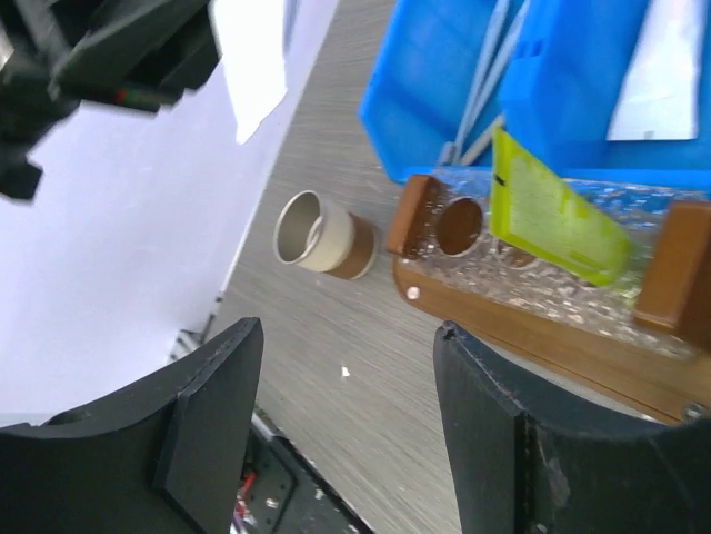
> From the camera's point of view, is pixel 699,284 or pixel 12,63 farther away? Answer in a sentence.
Of pixel 12,63 and pixel 699,284, the one with the larger depth is pixel 699,284.
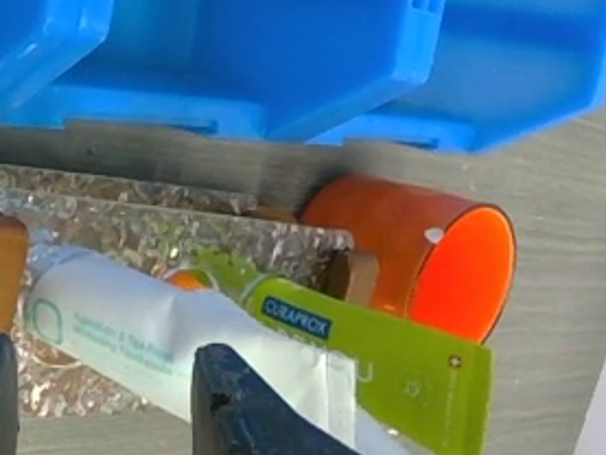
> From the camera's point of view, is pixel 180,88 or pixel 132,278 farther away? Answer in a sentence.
Of pixel 132,278 and pixel 180,88, the one with the larger depth is pixel 180,88.
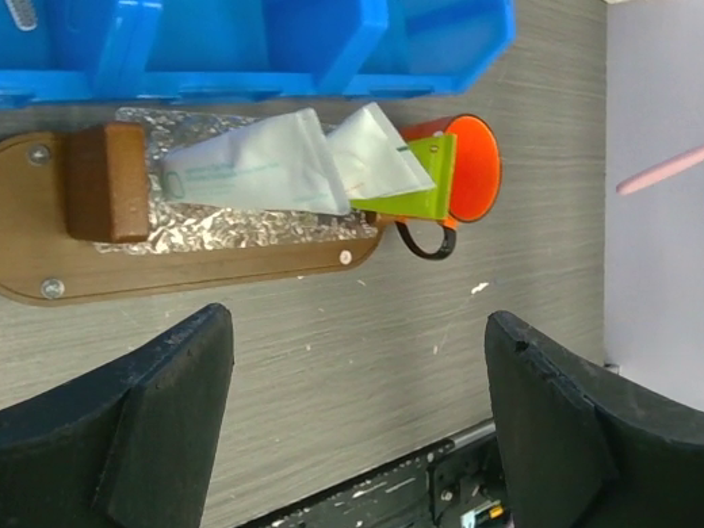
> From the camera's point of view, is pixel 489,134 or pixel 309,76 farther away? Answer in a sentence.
Of pixel 309,76 and pixel 489,134, the one with the larger depth is pixel 489,134.
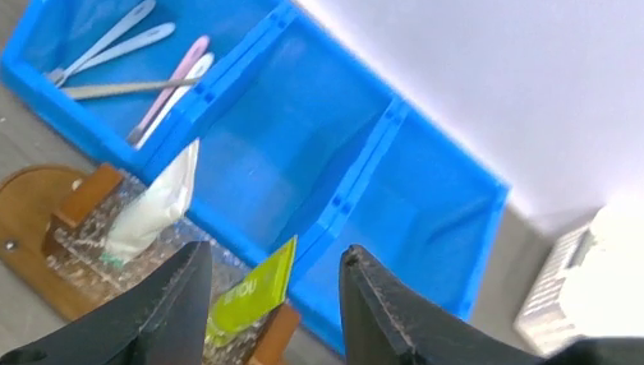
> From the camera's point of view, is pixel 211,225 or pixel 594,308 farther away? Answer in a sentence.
Of pixel 594,308 and pixel 211,225, the one with the larger depth is pixel 594,308.
